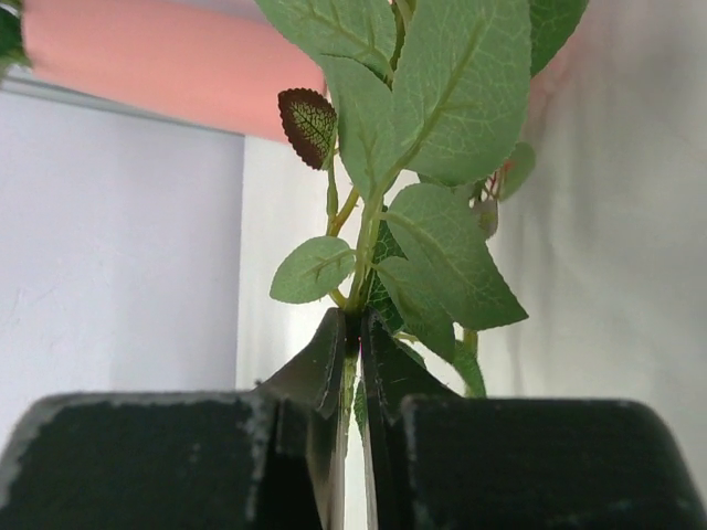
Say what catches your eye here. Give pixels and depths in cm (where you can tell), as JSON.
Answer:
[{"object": "leaves", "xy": [442, 99], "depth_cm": 10.4}, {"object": "stem", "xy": [362, 260]}, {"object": "vase", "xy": [166, 67], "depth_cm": 40.9}]

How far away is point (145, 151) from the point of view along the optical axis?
2.430 feet

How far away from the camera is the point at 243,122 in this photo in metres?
0.471

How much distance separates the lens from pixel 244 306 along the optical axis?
74.0cm

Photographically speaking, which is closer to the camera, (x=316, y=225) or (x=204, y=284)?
(x=316, y=225)

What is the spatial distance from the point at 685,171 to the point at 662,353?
0.233 ft

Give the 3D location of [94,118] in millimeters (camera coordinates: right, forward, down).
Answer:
(-435, 704, -246)

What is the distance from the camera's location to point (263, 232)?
66.1 centimetres

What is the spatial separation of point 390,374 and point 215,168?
78.9 centimetres

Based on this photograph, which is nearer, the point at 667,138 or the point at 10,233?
the point at 667,138

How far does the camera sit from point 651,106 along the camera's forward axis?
0.175 m

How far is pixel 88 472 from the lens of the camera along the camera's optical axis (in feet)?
0.099

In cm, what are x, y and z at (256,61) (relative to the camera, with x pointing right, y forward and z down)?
(-10.3, 43.5, -20.9)

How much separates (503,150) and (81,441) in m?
0.107

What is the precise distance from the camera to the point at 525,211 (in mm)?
230

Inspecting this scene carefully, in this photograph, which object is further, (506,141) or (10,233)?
(10,233)

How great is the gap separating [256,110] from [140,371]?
1.693ft

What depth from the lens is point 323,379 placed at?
8.4 centimetres
